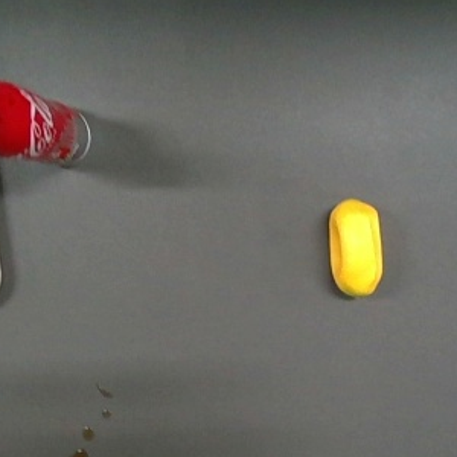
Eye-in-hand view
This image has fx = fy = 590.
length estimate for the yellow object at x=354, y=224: 8.2 centimeters
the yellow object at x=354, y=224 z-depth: 47.8 centimeters
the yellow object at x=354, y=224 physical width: 4.0 centimeters
